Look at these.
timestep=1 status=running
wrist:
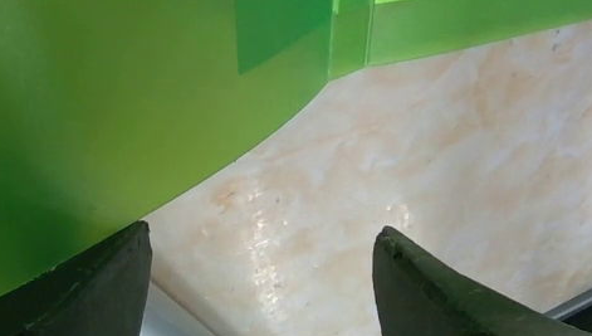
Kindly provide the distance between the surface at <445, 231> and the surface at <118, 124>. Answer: about 18.3cm
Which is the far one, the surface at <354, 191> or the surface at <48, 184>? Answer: the surface at <354, 191>
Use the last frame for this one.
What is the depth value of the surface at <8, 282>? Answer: about 17.5cm
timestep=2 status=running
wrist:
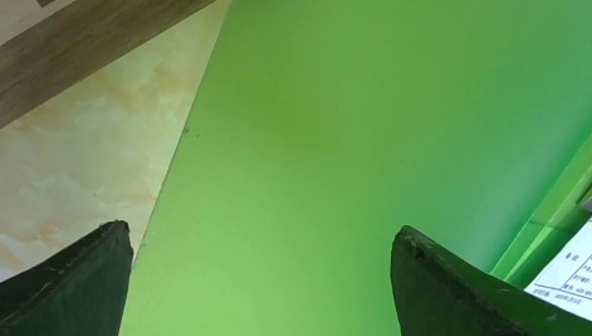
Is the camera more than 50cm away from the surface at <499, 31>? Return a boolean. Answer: false
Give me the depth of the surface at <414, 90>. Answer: about 23.6cm
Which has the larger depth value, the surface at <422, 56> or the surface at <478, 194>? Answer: the surface at <478, 194>
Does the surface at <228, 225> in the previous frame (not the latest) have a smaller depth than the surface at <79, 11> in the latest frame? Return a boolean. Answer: false
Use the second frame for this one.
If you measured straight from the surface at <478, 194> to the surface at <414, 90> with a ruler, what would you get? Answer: about 7.9cm
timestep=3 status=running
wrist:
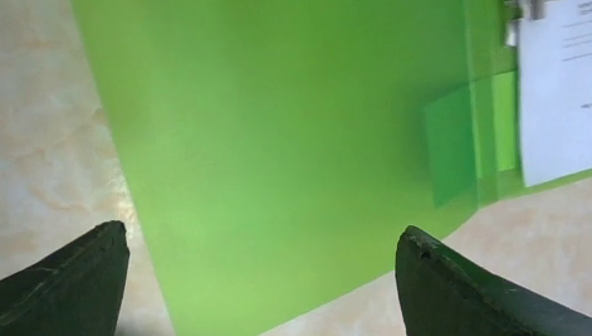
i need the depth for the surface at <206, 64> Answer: about 31.2cm
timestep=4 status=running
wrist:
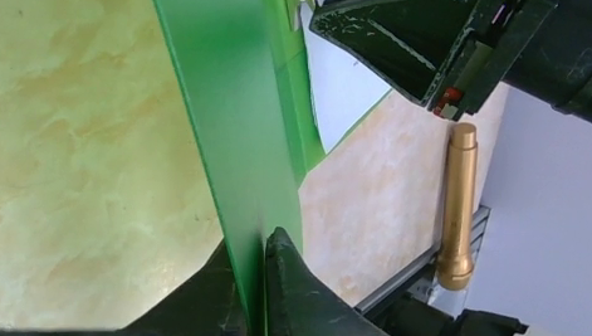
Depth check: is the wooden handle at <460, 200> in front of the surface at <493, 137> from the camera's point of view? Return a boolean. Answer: true
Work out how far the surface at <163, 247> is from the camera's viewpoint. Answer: about 30.5cm
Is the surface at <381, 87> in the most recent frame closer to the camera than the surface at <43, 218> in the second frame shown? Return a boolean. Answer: false
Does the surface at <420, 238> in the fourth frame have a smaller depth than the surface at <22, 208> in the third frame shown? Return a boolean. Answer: false
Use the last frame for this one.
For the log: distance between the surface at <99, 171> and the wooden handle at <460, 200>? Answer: about 49.7cm
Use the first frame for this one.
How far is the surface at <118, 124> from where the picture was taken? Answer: about 16.5cm
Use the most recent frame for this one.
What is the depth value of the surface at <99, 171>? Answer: about 25.2cm
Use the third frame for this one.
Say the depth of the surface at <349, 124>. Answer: about 35.2cm
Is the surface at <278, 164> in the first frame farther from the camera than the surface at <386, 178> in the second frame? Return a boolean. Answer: false
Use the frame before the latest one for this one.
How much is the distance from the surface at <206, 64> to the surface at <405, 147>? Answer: about 14.4cm
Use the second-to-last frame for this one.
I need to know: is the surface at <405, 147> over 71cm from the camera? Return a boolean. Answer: false
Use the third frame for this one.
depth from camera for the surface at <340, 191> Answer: about 36.4cm
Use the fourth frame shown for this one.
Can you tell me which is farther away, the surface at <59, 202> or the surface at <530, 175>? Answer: the surface at <530, 175>
